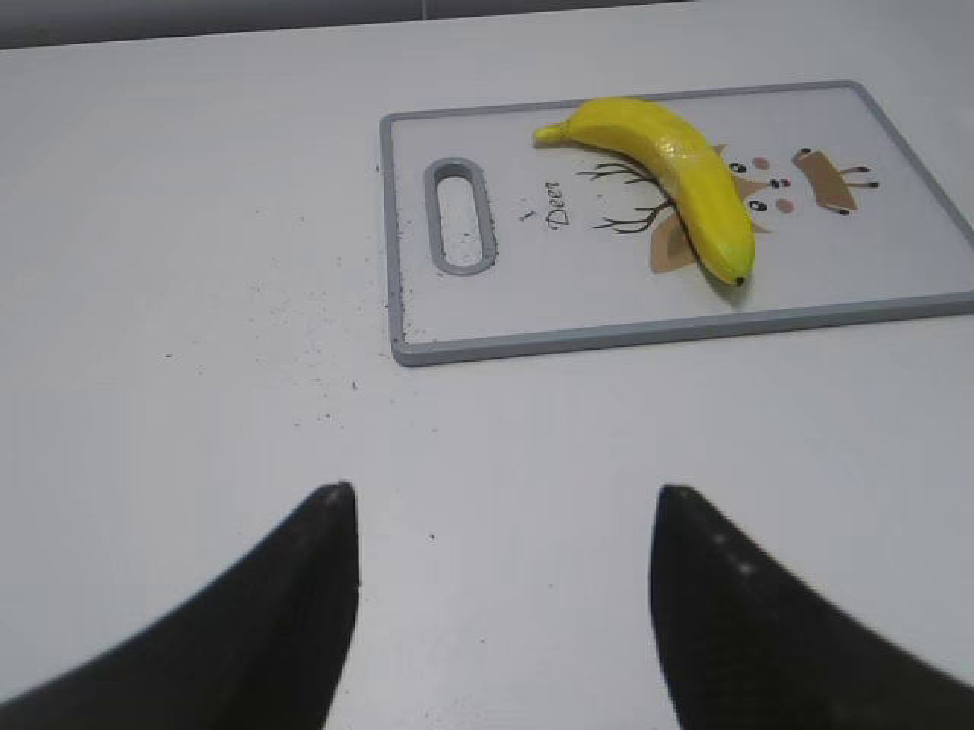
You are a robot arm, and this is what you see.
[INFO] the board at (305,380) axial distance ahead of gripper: 27.1 centimetres
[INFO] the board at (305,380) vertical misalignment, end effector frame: 8.8 centimetres down
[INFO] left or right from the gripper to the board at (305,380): left
